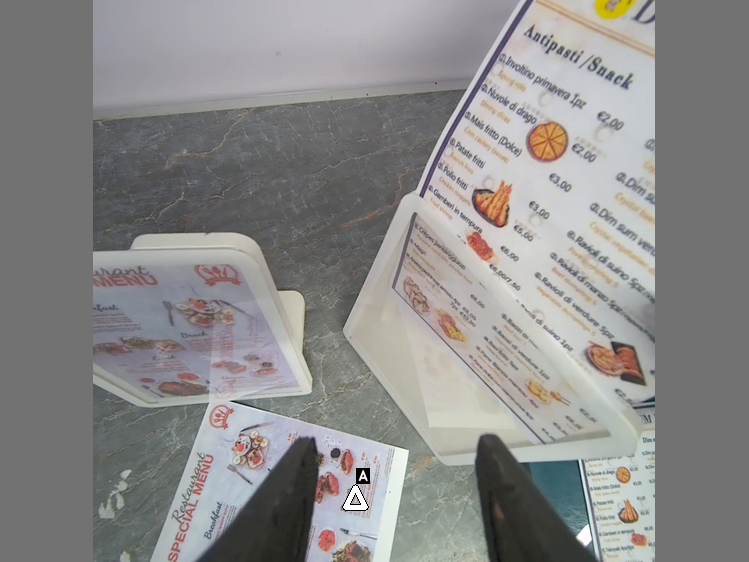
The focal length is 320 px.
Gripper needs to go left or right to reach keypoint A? Left.
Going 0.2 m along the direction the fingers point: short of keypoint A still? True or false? False.
